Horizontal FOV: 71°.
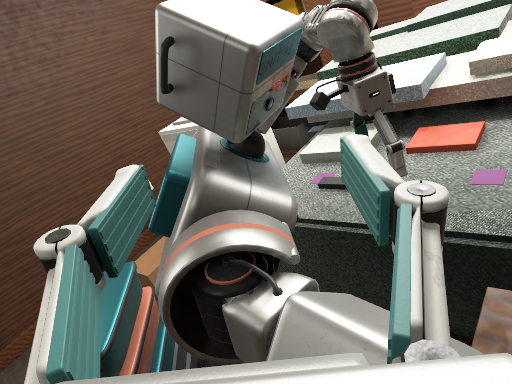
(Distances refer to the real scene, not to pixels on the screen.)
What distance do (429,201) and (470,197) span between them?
100.8cm

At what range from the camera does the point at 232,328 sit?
39.5cm

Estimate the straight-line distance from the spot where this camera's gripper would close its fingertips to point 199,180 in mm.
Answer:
344

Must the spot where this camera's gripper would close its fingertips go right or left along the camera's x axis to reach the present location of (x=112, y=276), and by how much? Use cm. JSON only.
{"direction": "left", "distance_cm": 5.1}

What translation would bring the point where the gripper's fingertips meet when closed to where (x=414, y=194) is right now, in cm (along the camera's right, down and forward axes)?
(5.8, 0.5, -5.5)

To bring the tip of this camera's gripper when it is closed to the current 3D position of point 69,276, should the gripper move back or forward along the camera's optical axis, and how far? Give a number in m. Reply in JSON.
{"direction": "back", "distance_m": 0.065}

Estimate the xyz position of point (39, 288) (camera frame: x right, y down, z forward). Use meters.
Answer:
(-1.417, 0.632, 2.346)

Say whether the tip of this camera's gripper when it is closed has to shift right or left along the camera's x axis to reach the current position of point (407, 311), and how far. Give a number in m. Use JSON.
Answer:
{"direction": "right", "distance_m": 0.039}

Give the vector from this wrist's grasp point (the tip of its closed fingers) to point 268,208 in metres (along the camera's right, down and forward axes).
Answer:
(0.024, 0.028, 0.354)

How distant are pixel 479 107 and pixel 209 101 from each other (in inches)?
50.21

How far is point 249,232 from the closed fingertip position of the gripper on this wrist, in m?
0.252

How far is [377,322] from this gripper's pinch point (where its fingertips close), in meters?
0.222

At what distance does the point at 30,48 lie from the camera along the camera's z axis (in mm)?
2282

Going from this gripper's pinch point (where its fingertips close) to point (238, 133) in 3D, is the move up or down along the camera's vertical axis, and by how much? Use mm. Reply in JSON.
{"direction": "up", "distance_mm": 88}

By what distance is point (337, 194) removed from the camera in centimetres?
125.0

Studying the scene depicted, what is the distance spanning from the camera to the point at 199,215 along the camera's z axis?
19.82 inches

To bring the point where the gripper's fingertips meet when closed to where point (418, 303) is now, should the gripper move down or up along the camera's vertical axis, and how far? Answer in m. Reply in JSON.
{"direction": "down", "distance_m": 0.029}

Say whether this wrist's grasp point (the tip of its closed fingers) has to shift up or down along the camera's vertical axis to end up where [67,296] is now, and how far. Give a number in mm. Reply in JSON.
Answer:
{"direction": "down", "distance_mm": 33}

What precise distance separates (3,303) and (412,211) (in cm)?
271.9

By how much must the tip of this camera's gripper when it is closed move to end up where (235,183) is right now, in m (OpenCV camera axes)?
(-0.024, -0.009, 0.352)
